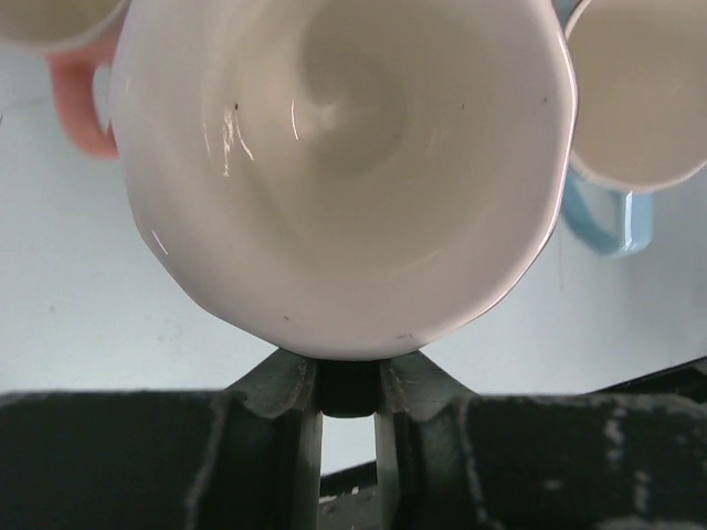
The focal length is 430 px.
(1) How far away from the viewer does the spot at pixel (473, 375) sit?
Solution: About 13.1 inches
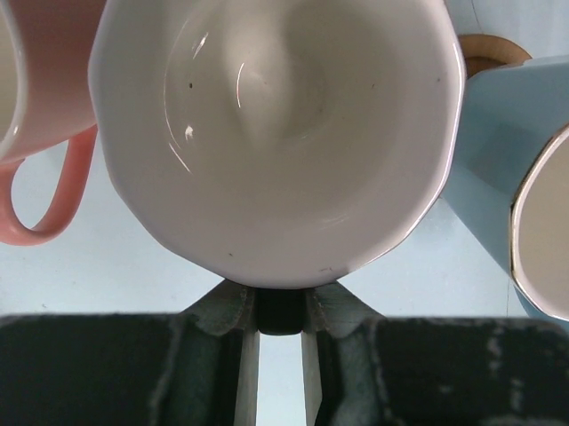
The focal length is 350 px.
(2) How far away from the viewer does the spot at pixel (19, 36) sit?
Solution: About 3.5 inches
